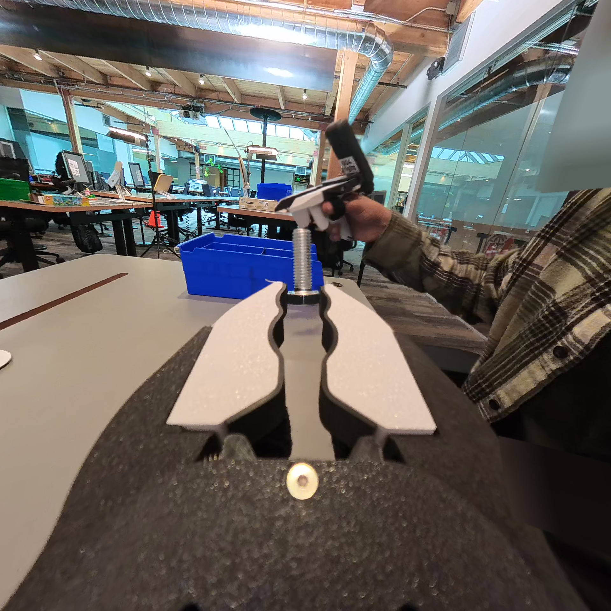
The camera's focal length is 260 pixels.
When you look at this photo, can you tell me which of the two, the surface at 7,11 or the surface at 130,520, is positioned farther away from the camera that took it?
the surface at 7,11
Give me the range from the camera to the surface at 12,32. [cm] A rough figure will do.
329 centimetres
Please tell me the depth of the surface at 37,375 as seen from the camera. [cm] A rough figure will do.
28 centimetres
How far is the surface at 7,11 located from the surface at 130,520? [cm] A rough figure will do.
605 centimetres
